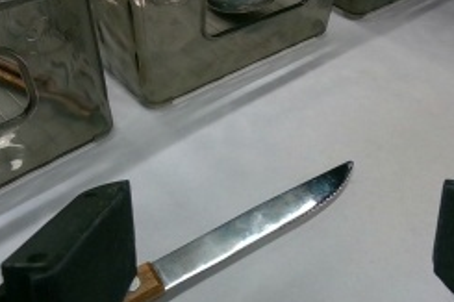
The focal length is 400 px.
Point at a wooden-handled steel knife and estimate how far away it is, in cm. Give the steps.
Pixel: (251, 230)
Edges: (226, 223), (241, 251)
Size in pixels = sqrt((241 - 226)^2 + (251 - 223)^2) = 32 px
True size: about 1.3 cm
Depth = focal length * true size / size in pixels = 400 * 1.3 / 32 = 16.2 cm
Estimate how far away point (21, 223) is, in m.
0.163
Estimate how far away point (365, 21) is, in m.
0.307
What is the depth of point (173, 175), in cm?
18.8
